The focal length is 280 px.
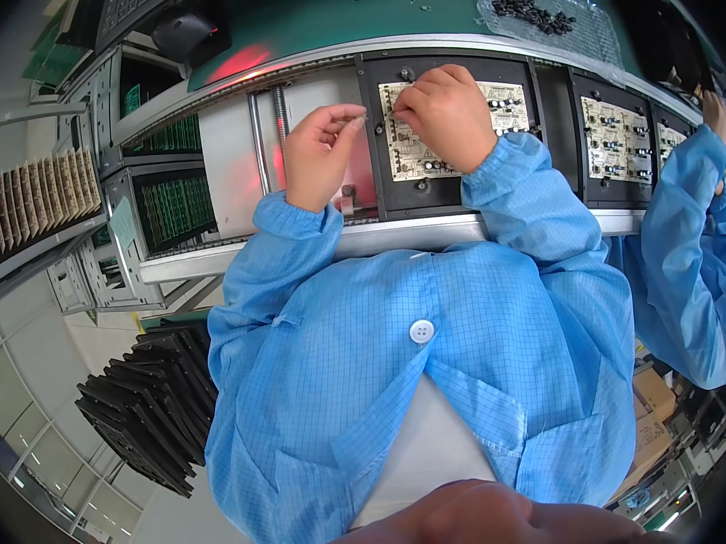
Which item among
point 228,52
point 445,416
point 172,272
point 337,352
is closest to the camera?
point 445,416

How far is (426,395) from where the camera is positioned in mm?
193

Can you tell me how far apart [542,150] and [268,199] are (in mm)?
329

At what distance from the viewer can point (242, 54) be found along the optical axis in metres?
0.28

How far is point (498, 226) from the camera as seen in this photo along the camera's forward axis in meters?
0.32

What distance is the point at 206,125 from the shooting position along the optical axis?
419mm

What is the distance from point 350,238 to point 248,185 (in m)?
0.24

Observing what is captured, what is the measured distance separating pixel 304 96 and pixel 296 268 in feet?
1.02

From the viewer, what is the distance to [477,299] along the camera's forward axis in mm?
213

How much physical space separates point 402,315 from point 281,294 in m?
0.18

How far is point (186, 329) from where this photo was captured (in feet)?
1.81

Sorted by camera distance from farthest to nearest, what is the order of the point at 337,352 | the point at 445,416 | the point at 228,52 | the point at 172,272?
1. the point at 172,272
2. the point at 228,52
3. the point at 337,352
4. the point at 445,416

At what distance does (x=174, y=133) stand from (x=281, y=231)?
22.70 inches

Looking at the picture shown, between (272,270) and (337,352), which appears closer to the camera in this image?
(337,352)

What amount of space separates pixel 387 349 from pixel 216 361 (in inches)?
11.00

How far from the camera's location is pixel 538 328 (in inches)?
7.73

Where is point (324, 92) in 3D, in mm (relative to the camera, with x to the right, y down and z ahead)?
(-63, -311, 407)

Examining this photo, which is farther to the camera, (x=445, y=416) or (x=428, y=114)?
(x=428, y=114)

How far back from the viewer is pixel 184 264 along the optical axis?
415 mm

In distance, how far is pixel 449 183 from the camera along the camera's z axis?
0.35 metres

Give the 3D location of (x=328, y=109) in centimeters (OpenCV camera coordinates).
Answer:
(-3.6, -17.6, 26.4)

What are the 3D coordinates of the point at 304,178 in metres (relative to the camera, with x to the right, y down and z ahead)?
(-0.063, -0.102, 0.287)

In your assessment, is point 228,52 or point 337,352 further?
point 228,52
